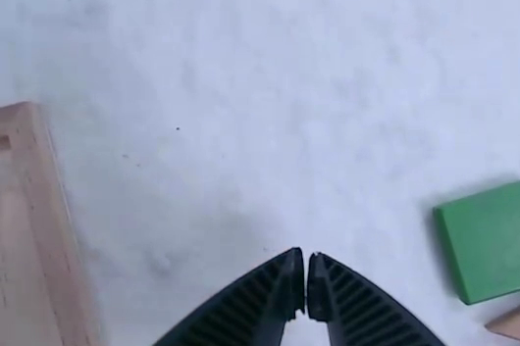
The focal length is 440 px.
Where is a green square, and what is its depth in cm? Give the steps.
Location: (497, 238)
Opposite edges: (484, 191), (513, 291)
Size in the image = √((513 - 484)² + (291 - 191)²) = 104 px
Real size ≈ 3.7 cm
Depth = focal length × real size / size in the image = 440 × 3.7 / 104 = 15.7 cm
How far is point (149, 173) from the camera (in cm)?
17.4
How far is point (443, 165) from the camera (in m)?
0.17
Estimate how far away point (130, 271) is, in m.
0.17
